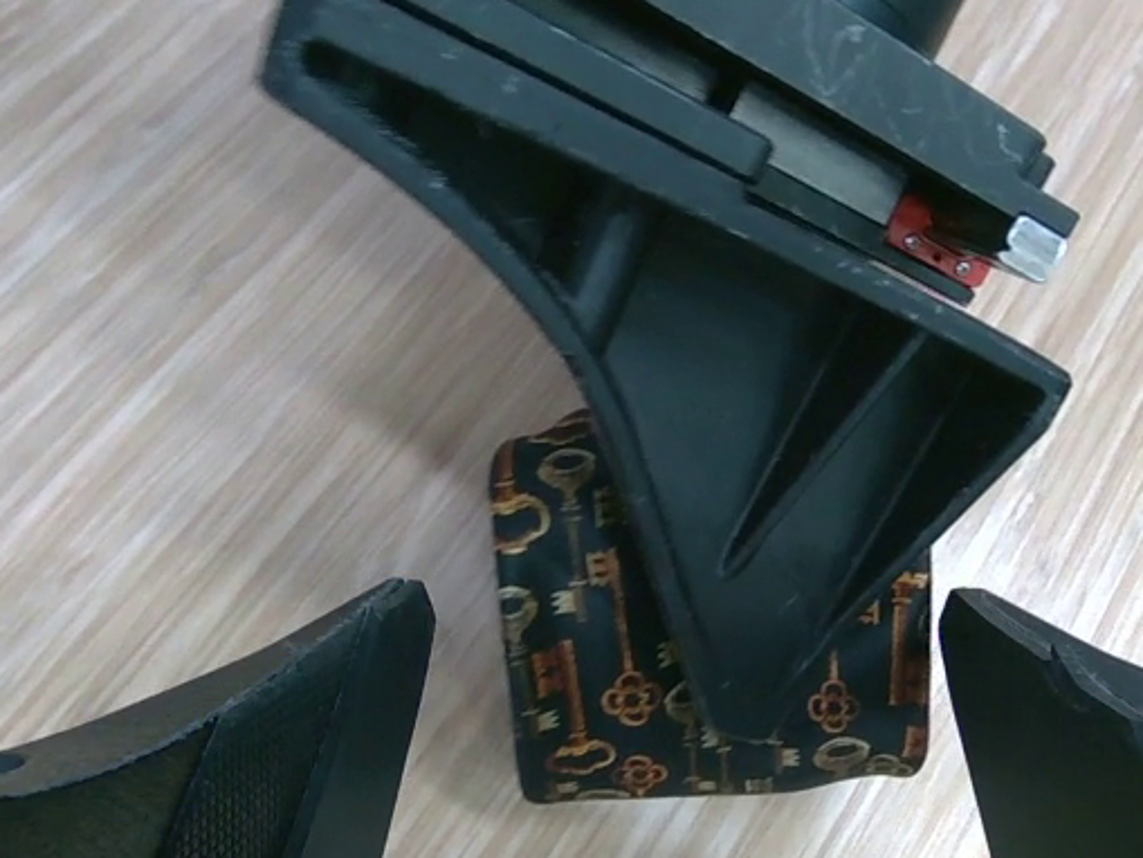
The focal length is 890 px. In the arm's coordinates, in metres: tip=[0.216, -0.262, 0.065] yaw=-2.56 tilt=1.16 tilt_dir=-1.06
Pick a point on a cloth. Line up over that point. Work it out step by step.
Cloth: at (609, 724)
Spot straight below the gripper: (685, 611)
Gap right in the image ~ -0.012 m
Gap up in the image ~ -0.018 m
Image right, in the arm's axes = (cos(yaw), sin(yaw)) = (cos(-2.56), sin(-2.56)) = (-0.836, -0.549)
Image up, in the arm's axes = (-sin(yaw), cos(yaw)) = (0.549, -0.836)
Move = gap right * image right + gap up * image up = -0.012 * (-0.836, -0.549) + (-0.018) * (0.549, -0.836) = (0.000, 0.022) m
Goal = tip + move = (0.216, -0.262) + (0.000, 0.022) = (0.216, -0.240) m
Length of the move = sqrt(0.000**2 + 0.022**2) = 0.022 m
Lined up before the move (within 0.02 m)? 0.022 >= 0.02, so no
